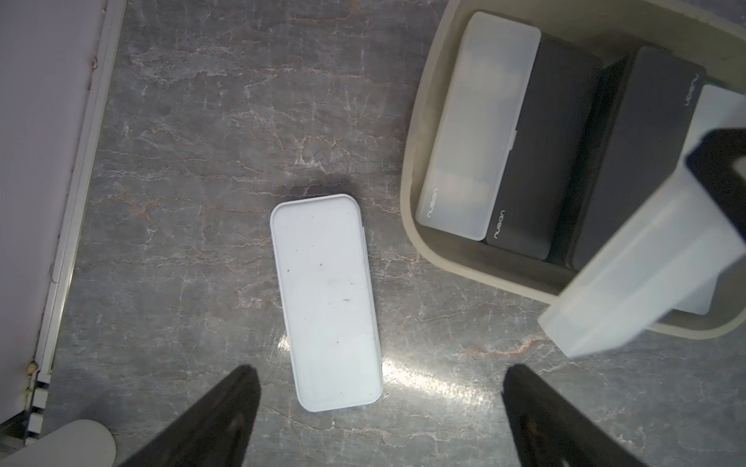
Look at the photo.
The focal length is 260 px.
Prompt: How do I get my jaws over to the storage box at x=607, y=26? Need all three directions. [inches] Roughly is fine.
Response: right by 9, up by 5 and forward by 10

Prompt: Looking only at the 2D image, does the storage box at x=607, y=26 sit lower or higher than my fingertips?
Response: higher

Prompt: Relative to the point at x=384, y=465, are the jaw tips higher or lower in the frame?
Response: higher

